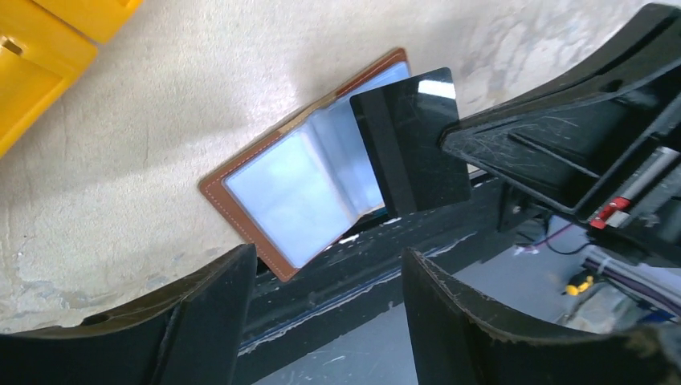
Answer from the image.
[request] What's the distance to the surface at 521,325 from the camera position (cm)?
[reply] 6.9 centimetres
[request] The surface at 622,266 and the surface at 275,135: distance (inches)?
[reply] 29.1 inches
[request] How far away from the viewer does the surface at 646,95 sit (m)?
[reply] 0.154 metres
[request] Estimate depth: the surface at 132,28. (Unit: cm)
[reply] 15.1 centimetres
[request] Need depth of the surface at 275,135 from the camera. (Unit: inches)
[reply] 8.2 inches
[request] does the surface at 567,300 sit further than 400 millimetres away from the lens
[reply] Yes
